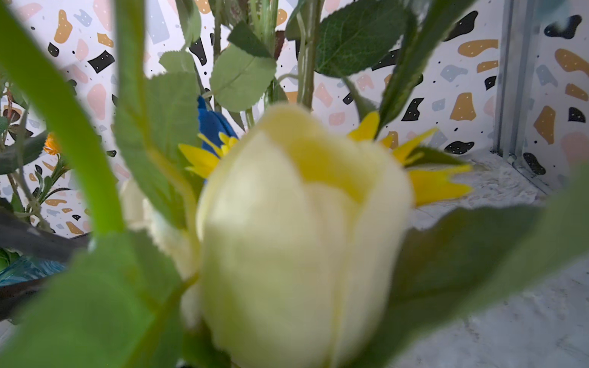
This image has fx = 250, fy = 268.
Tell me the distance from the camera to point column 556, row 49. I need it in cm. A rough figure will do. Don't use digits.
=> thirty-nine centimetres
Tell me the distance from the camera to point column 545, row 316. I need it in cm. A rough figure will do. Don't use digits.
=> twenty-nine centimetres
Tell me the distance from the camera to point column 533, row 341. I need it in cm. A rough figure will do. Don't use digits.
=> twenty-eight centimetres
